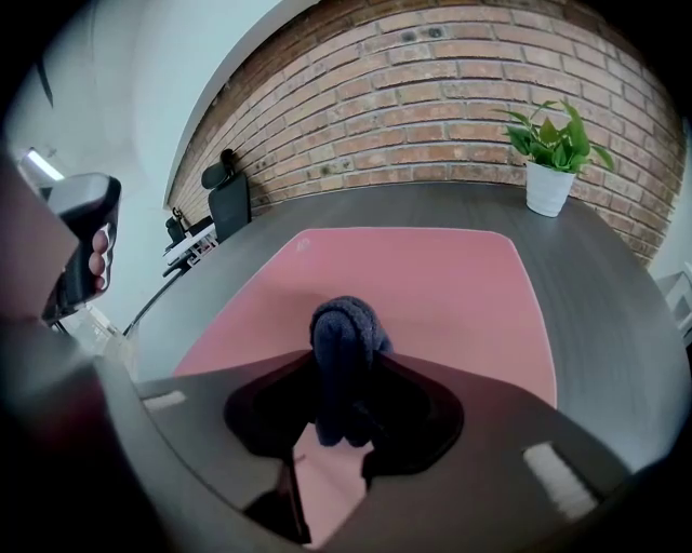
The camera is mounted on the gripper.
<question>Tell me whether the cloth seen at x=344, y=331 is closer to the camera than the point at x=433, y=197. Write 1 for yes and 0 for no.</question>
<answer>1</answer>
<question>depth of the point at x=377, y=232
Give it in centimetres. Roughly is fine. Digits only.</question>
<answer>28</answer>
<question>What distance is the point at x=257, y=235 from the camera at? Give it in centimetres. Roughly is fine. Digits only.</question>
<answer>45</answer>
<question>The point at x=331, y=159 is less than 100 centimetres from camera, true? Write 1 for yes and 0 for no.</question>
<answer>1</answer>
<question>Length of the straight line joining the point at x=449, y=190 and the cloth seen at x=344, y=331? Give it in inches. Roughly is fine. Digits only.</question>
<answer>18</answer>
